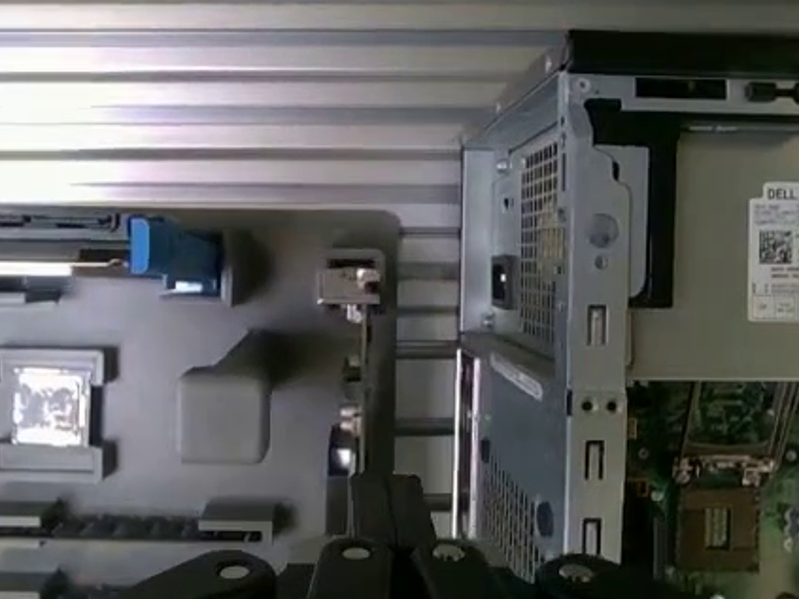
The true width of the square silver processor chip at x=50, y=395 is 3.7 centimeters.
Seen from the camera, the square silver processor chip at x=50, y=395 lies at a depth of 36.0 centimeters.
